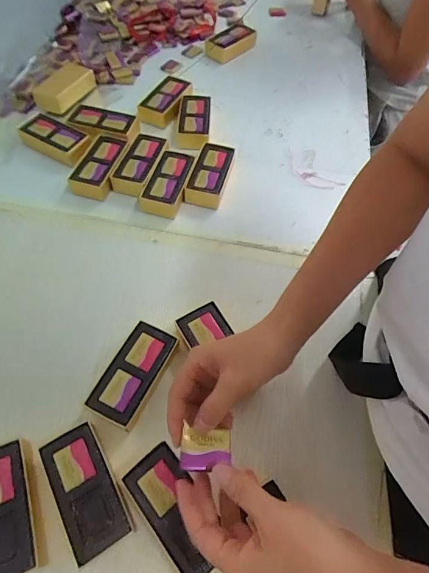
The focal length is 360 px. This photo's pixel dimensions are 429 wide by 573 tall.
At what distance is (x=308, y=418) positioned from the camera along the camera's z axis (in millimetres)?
425

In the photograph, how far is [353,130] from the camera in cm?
68.8

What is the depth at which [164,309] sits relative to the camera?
19.00 inches

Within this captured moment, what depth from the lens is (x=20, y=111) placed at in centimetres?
68.5

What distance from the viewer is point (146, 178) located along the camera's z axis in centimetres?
55.6

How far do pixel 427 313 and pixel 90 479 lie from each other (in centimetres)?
33.3

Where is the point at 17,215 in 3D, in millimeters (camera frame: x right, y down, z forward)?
(-298, -108, 550)

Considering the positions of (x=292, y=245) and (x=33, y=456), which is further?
(x=292, y=245)

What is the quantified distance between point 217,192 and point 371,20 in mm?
785

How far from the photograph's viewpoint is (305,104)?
726 mm

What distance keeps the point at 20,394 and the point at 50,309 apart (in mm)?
110

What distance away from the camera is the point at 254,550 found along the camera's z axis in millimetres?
230

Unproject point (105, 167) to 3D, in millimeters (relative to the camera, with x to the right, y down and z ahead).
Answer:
(-174, -189, 579)

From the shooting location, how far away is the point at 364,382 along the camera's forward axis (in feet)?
1.09

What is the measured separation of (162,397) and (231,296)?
0.524 ft

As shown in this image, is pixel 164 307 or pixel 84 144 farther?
pixel 84 144

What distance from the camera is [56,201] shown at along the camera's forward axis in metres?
0.57

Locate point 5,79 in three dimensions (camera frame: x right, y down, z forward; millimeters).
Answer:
(-408, -403, 704)

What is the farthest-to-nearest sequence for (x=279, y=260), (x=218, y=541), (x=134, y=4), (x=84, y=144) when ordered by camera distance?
(x=134, y=4), (x=84, y=144), (x=279, y=260), (x=218, y=541)

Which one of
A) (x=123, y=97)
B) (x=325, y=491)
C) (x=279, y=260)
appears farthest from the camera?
(x=123, y=97)

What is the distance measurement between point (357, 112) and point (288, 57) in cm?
23.2

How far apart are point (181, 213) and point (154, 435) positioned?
1.057 ft

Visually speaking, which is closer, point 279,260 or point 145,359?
point 145,359
